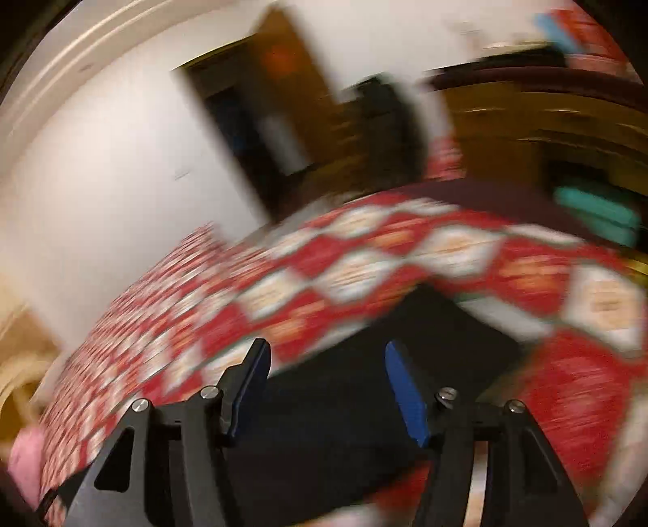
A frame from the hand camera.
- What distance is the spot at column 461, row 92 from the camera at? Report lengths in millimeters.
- 495 mm
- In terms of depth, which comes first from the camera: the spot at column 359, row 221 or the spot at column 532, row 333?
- the spot at column 532, row 333
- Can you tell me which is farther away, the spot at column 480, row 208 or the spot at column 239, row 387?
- the spot at column 480, row 208
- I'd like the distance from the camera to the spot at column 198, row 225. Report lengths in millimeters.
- 2063 mm
